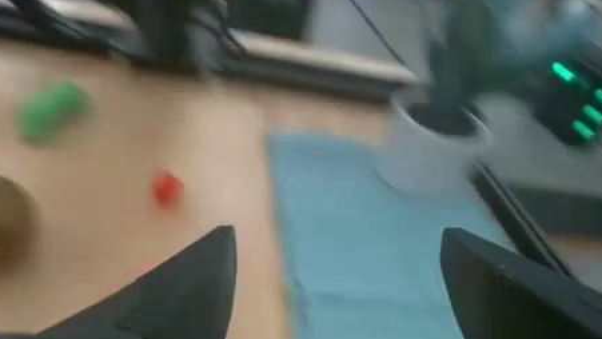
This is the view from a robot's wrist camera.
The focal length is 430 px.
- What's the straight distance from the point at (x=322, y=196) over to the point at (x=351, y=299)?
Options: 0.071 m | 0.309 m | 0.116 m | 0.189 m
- 0.116 m
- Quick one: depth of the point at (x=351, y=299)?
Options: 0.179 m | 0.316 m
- 0.316 m
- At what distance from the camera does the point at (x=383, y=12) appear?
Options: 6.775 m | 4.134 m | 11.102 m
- 4.134 m
